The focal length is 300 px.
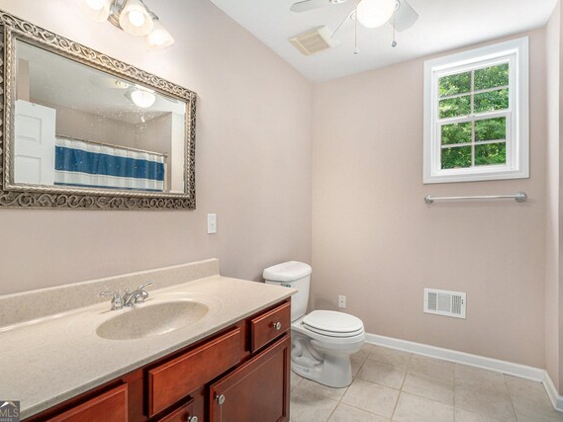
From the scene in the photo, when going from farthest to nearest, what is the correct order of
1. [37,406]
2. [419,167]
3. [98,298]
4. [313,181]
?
[313,181]
[419,167]
[98,298]
[37,406]

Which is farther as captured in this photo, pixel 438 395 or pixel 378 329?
pixel 378 329

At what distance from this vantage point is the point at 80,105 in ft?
3.97

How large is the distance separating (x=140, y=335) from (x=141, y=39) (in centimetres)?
139

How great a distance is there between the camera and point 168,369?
0.89 m

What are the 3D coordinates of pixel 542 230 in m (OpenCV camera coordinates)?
(1.85, 0.14, 2.16)

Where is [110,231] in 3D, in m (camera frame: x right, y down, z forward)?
(-0.78, 0.09, 1.32)

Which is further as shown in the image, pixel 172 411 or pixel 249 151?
pixel 249 151

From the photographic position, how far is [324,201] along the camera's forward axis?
300 centimetres

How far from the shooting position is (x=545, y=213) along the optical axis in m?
2.14

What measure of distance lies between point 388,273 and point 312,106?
1.80 metres

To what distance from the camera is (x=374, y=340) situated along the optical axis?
273cm

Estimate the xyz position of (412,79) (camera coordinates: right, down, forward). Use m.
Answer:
(1.12, -1.13, 2.58)

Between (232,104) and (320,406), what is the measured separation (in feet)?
6.70

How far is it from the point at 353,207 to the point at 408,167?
0.58 m

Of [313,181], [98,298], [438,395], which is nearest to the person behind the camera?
[98,298]

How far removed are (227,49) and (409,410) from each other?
2560mm

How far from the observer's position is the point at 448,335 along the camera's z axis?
2455mm

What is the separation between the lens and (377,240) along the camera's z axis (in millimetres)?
2734

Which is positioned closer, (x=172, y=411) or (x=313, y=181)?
(x=172, y=411)

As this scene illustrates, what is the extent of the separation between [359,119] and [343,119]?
0.51 ft

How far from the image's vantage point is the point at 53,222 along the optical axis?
113cm

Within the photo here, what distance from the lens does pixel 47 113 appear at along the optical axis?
1.11m
